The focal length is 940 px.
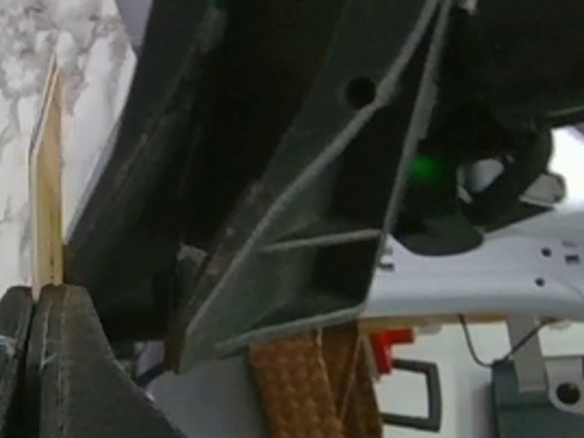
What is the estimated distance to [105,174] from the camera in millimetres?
229

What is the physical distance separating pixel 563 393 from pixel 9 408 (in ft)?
3.380

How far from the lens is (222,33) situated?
26.2 cm

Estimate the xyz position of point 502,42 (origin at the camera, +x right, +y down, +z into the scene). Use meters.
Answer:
(0.066, -0.058, 0.326)

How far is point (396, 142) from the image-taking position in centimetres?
25.9

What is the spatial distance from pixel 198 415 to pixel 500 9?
0.613 m

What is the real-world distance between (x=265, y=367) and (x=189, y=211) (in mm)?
776

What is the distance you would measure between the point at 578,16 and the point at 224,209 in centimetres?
13.1

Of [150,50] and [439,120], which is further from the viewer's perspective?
[439,120]

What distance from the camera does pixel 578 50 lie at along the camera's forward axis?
32.1 centimetres

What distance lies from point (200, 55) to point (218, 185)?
40 mm

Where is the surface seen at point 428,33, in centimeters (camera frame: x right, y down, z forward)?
(3.4, -4.8, 25.6)

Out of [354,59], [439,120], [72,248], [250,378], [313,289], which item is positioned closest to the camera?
[72,248]

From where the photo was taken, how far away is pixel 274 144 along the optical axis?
26.7 cm

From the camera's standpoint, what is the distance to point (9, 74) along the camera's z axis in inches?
23.50

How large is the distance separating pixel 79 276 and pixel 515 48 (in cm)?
17.5

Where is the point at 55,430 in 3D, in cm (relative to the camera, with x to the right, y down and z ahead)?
(-2.2, 1.9, 8.5)

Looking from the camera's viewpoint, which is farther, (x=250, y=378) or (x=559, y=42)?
(x=250, y=378)

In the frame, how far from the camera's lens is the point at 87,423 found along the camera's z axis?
8.7cm

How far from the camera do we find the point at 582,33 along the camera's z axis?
12.55 inches

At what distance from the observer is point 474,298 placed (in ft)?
1.942

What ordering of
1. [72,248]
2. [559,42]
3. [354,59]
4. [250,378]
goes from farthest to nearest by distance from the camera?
[250,378]
[559,42]
[354,59]
[72,248]

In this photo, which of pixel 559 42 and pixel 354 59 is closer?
pixel 354 59
